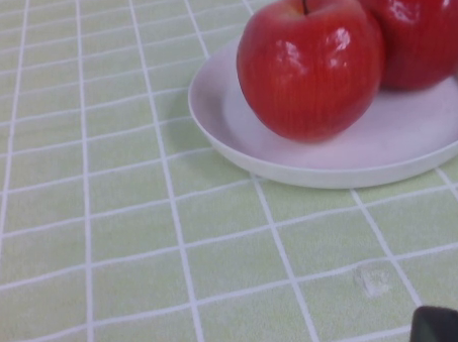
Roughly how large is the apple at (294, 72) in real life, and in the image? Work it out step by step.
True size ≈ 7.9 cm
Endpoints: (246, 101), (377, 25)
Apparent size = √((377 − 246)² + (101 − 25)²) = 151 px
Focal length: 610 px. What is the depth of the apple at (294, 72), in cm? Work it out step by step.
Distance = focal length × true size / apparent size = 610 × 7.9 / 151 = 31.9 cm
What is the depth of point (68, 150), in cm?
39.2
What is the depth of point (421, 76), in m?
0.36
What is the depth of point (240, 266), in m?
0.30
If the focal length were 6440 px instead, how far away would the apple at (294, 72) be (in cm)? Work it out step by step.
Distance = focal length × true size / apparent size = 6440 × 7.9 / 151 = 336.9 cm
